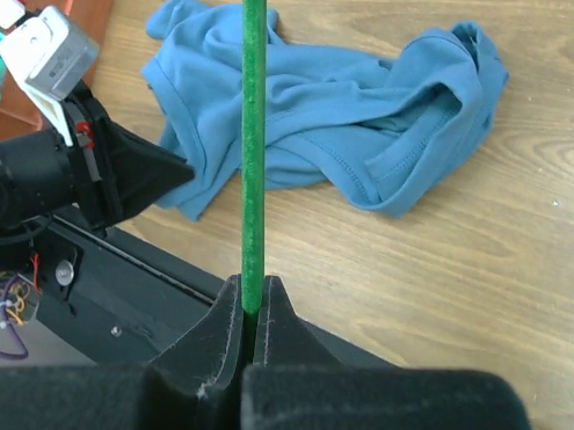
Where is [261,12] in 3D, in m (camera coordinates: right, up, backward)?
(-0.006, 0.046, -0.104)

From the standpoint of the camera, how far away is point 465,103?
26.3 cm

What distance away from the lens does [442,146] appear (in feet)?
0.955

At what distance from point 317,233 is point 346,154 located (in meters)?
0.080

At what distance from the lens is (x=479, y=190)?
1.108 feet

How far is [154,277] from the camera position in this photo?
18.74 inches

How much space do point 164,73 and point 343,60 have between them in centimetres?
16.0

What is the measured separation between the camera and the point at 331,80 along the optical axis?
355mm

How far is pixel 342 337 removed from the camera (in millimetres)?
380

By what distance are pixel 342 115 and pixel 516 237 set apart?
152 millimetres

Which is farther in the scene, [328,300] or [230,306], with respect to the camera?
[328,300]

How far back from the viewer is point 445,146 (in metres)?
0.291

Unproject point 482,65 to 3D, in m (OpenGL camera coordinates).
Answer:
(0.128, 0.098, -0.301)

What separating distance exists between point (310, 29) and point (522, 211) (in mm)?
231

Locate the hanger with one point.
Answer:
[252, 108]

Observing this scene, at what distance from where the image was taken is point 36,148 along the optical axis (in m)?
0.301

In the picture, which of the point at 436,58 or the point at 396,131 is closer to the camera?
the point at 436,58

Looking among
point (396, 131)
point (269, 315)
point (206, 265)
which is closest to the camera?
point (269, 315)
